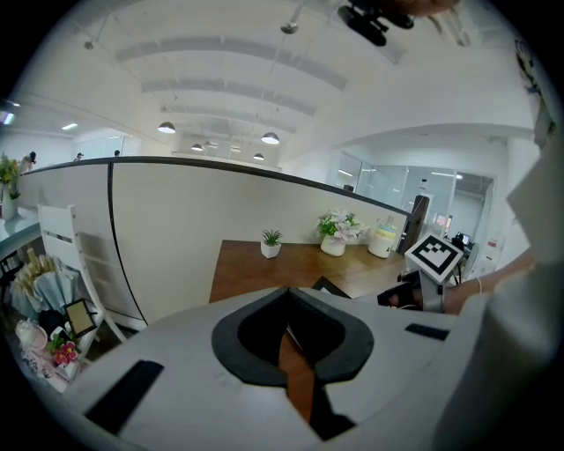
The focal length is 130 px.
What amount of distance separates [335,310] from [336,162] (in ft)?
12.433

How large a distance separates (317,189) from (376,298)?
46.5 centimetres

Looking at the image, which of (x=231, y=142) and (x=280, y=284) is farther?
(x=231, y=142)

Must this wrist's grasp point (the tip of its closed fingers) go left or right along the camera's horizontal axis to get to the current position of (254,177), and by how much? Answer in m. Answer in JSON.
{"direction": "left", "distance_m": 0.120}

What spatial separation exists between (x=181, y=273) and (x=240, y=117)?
490.4cm

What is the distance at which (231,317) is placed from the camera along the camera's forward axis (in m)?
0.060

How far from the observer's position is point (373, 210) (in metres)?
0.687

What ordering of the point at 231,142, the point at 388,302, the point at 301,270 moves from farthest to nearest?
the point at 231,142
the point at 301,270
the point at 388,302

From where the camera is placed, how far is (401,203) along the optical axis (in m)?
2.813

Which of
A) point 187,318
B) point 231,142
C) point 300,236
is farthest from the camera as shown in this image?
point 231,142

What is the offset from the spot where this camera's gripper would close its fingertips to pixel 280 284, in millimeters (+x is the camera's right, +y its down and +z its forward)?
(-20, 98, 204)

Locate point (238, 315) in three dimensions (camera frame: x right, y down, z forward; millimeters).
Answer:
(-26, 51, 63)

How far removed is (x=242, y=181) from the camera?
0.439 meters

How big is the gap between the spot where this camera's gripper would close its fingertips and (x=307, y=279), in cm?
26.5

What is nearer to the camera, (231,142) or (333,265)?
(333,265)

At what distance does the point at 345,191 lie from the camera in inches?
23.77

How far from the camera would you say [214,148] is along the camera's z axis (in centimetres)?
450.2

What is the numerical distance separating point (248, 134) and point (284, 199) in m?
5.443

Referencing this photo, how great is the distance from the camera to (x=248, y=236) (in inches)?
19.80

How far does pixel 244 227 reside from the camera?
487 mm

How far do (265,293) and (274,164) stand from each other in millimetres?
6000

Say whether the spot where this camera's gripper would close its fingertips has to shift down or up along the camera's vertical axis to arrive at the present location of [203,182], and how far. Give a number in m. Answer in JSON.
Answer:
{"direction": "up", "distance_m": 0.193}

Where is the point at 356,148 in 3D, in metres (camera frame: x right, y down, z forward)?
(1.952, -2.085, 3.103)

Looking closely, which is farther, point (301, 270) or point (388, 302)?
point (301, 270)

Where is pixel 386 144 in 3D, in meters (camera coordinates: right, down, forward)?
(2.554, -2.029, 2.563)

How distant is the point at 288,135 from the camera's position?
14.266 feet

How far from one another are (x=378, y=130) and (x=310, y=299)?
8.746 ft
